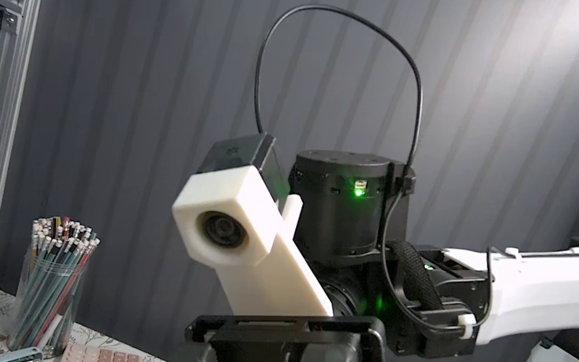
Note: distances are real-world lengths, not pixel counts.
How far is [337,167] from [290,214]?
61mm

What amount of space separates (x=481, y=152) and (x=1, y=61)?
0.80 meters

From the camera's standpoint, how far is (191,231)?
0.515 ft

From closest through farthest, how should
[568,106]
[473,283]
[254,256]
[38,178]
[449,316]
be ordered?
[254,256]
[449,316]
[473,283]
[568,106]
[38,178]

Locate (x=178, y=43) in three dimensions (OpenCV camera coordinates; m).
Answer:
(-0.185, -0.206, 0.662)

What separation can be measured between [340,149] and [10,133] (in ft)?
1.91

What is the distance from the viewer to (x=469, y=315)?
25.7 cm

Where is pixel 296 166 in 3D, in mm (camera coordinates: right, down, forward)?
(4, -7, 246)

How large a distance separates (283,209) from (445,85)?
0.56 meters

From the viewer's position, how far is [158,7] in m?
0.66

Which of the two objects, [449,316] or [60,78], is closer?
[449,316]

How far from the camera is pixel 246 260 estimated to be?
15.8 centimetres

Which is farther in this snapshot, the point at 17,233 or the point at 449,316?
the point at 17,233

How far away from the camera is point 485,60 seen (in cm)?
64.5

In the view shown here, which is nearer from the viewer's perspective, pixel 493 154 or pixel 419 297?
pixel 419 297

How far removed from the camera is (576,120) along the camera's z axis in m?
0.65

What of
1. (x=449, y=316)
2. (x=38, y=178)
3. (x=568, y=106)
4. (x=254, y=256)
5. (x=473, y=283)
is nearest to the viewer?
(x=254, y=256)

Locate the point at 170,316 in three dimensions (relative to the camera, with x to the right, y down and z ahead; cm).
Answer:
(-22.5, 23.9, 69.4)

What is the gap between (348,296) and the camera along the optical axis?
0.773 ft

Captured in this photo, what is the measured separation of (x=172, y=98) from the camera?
668 mm

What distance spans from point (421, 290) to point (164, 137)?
531mm

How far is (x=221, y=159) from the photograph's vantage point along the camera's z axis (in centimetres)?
16.0

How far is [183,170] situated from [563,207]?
62.1cm
